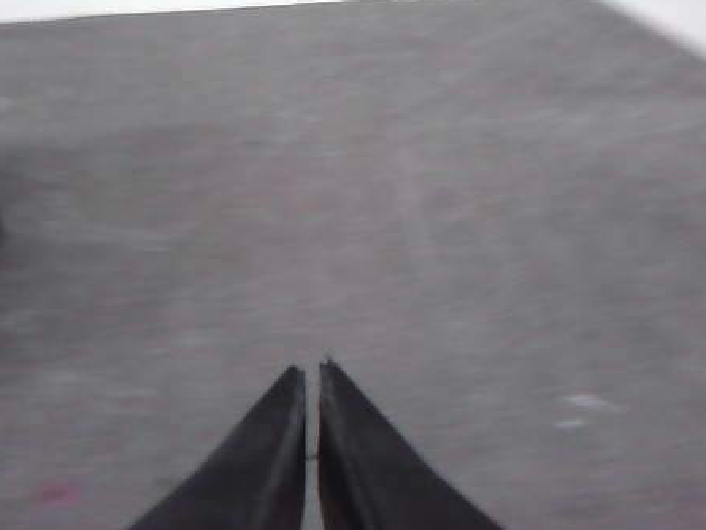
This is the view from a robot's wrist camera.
what depth is the spot at pixel (494, 126) at
A. 236 mm
B. 481 mm
B
Judging from the image, how far is the spot at pixel (694, 483) from the spot at pixel (291, 62)?
A. 299 mm
B. 428 mm
B
Depth order question: does the spot at pixel (694, 483) come after the spot at pixel (232, 345) going away from the camera?
A. No
B. Yes
A
Which would the camera see as farther away: the spot at pixel (238, 121) or the spot at pixel (513, 462)?
A. the spot at pixel (513, 462)
B. the spot at pixel (238, 121)
B
Are the camera and the spot at pixel (291, 62) separated by more than 300 mm?
A. Yes
B. No
A
So how far away from us is the spot at pixel (273, 53) in this picture?
A. 1050 mm
B. 331 mm
C. 590 mm
C
Judging from the image, how far is the spot at pixel (273, 53) from the spot at pixel (232, 345)?
A. 356 mm
B. 712 mm
A
